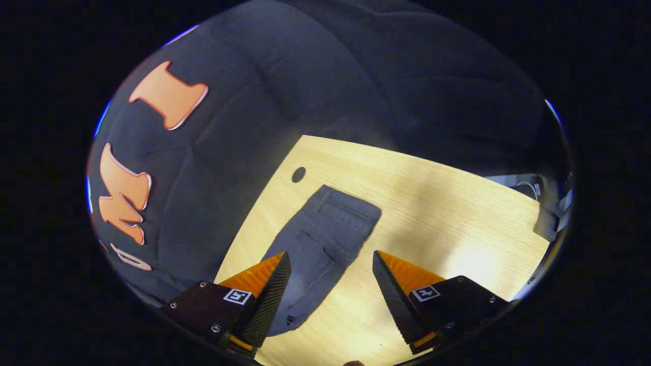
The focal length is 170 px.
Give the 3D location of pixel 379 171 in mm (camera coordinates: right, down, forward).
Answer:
(100, -35, 296)

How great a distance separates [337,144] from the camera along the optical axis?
1.395ft

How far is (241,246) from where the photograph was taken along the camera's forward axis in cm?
49.6

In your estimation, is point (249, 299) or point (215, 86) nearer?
point (249, 299)

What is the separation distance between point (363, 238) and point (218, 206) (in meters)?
0.473

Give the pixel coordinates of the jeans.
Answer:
(325, 234)

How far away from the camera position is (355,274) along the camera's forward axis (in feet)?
0.730

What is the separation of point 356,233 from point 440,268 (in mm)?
151

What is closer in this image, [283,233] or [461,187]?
[461,187]

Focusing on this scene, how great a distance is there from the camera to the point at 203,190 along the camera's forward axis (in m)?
0.402

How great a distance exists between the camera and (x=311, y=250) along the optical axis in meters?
0.294

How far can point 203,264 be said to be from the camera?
18.97 inches

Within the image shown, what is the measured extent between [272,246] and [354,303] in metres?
0.258

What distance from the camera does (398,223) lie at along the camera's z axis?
0.740 feet

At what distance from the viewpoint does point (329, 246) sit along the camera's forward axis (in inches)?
10.81

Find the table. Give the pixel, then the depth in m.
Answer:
(432, 203), 0.204 m

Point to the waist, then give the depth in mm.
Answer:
[349,209], 289 mm

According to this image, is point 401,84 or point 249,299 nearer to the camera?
point 249,299

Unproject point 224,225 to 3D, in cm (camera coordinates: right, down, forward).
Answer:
(-37.5, 16.2, 50.0)

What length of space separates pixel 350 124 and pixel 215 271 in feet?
3.141
